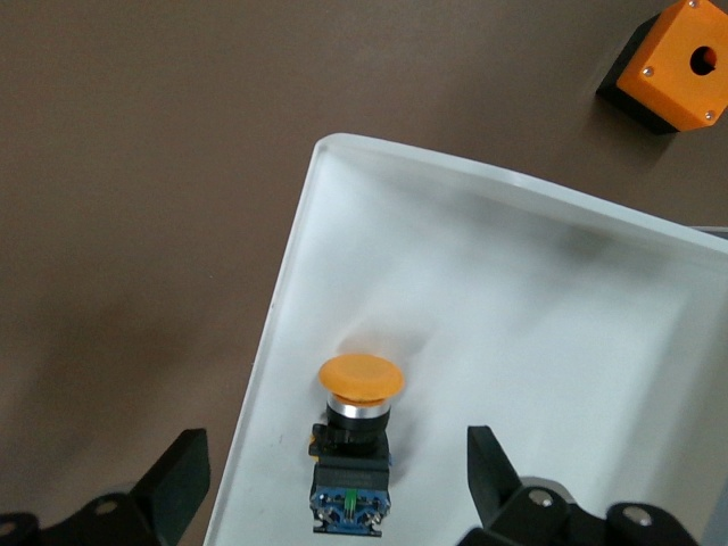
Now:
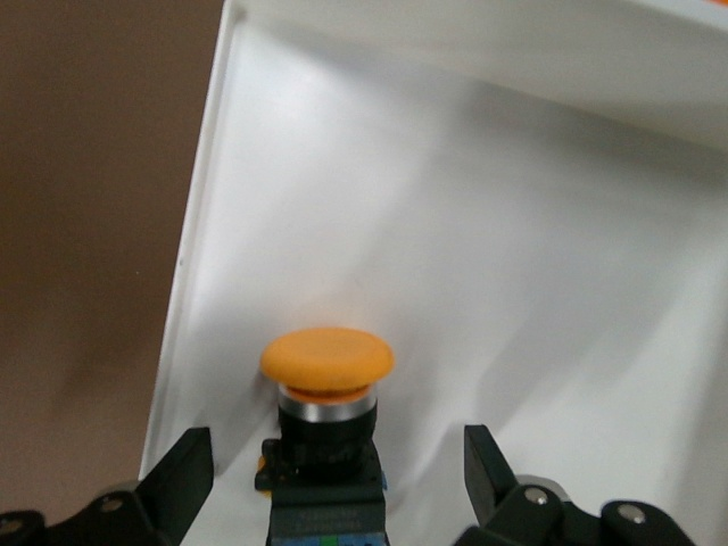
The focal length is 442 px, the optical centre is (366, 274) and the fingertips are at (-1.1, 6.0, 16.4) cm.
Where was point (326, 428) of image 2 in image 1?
[356, 422]
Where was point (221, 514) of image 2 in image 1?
[282, 468]
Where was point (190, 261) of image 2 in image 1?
[278, 304]
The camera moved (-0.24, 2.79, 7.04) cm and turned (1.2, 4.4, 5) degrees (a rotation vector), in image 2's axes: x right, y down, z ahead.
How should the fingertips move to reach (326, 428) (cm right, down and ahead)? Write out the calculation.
Match in image 1: (356, 422)
Lens distortion: small
Without the rotation = (356, 422) rotated by (-1.2, -4.4, -5) degrees = (335, 435)
Parallax in x = 335 − 326 = 9 px, too small to triangulate
Depth ≈ 12.9 cm
Right of the camera = (x − centre x) × depth / focal length = (326 − 366) × 12.9 / 442 = -1.2 cm
Down from the camera = (y − centre y) × depth / focal length = (428 − 274) × 12.9 / 442 = 4.5 cm
Offset = (right, down, depth) − fingertips = (-1.2, 4.5, 12.9) − (-1.1, 6.0, 16.4) = (-0.1, -1.5, -3.5) cm
Between the fingers? no
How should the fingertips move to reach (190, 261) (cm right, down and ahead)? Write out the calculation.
Match in image 1: (278, 304)
Lens distortion: small
Without the rotation = (278, 304) rotated by (-1.2, -4.4, -5) degrees = (245, 323)
Parallax in y = 323 − 261 = 62 px
Pixels from centre = 323 − 274 = 49 px
Depth = (focal length × move down − pixels from centre × move ahead) / parallax = (442 × 2.79 − 49 × 7.04) / 62 = (1233.18 − 344.96) / 62 = 888.22 / 62 = 14.3 cm
Right of the camera = (x − centre x) × depth / focal length = (190 − 366) × 14.3 / 442 = -5.7 cm
Down from the camera = (y − centre y) × depth / focal length = (261 − 274) × 14.3 / 442 = -0.4 cm
Offset = (right, down, depth) − fingertips = (-5.7, -0.4, 14.3) − (-1.1, 6.0, 16.4) = (-4.6, -6.4, -2.1) cm
Between the fingers? no
